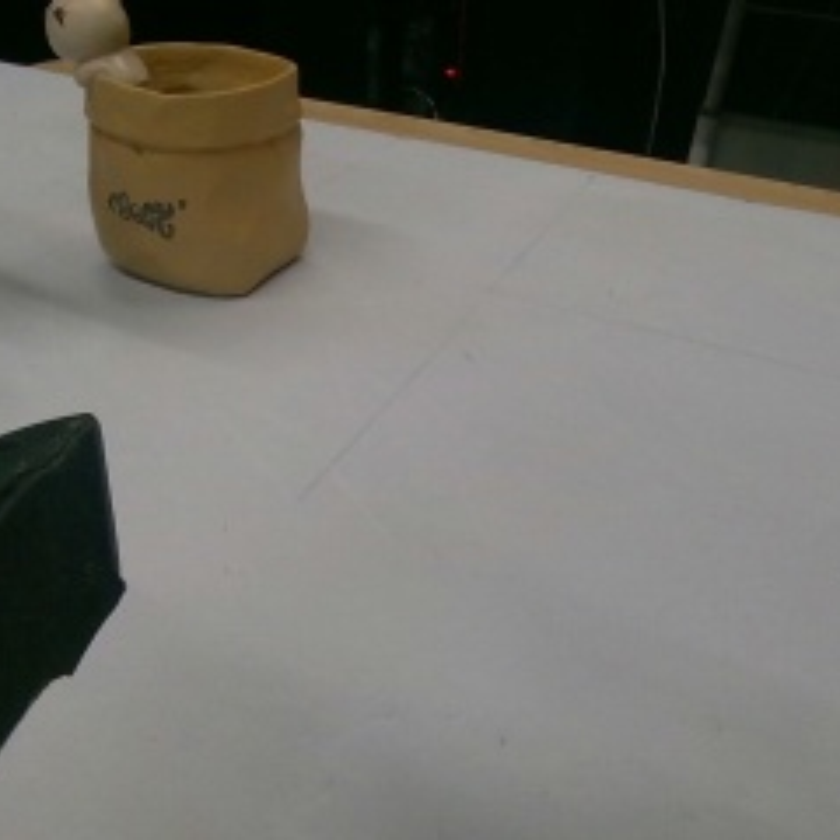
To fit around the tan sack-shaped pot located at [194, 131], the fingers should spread 77 mm.
